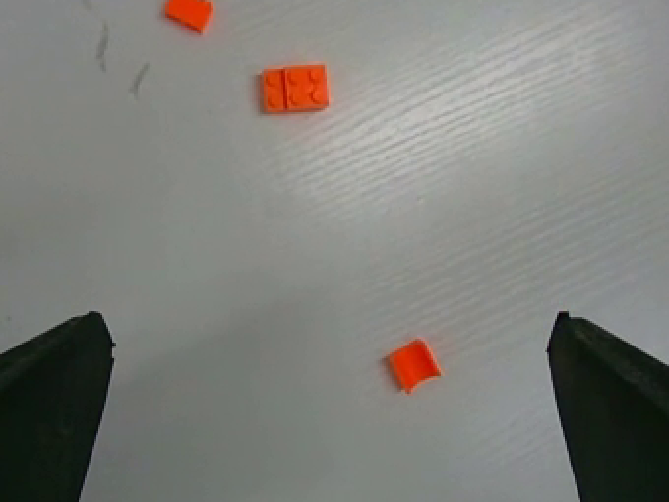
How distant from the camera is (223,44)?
0.974ft

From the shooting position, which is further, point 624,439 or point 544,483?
point 544,483

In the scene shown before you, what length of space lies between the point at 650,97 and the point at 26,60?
0.829ft

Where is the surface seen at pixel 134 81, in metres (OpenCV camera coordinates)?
(-0.075, -0.064, 0.293)

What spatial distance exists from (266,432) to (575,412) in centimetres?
19.2

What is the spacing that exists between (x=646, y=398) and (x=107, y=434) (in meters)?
0.241

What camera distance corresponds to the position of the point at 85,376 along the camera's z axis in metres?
0.139

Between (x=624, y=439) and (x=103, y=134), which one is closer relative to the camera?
(x=624, y=439)

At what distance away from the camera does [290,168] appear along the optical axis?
30.3 cm

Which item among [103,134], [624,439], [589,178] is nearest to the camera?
[624,439]

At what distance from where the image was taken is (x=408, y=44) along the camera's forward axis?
308 millimetres

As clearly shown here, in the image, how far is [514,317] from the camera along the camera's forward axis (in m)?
0.321

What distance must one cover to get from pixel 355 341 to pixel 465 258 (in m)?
0.057

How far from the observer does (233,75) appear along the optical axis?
0.978 ft

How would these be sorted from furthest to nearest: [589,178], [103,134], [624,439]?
[589,178] > [103,134] > [624,439]

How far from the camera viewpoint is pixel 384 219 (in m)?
0.310

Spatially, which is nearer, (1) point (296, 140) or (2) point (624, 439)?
(2) point (624, 439)

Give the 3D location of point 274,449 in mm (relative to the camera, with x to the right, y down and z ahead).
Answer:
(-24, 79, 308)

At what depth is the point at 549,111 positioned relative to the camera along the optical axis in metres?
0.319

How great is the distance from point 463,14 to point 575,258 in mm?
112

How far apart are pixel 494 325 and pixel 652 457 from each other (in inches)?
8.78

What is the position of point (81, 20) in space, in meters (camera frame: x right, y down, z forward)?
(-0.094, -0.086, 0.288)

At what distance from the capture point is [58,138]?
0.290 m
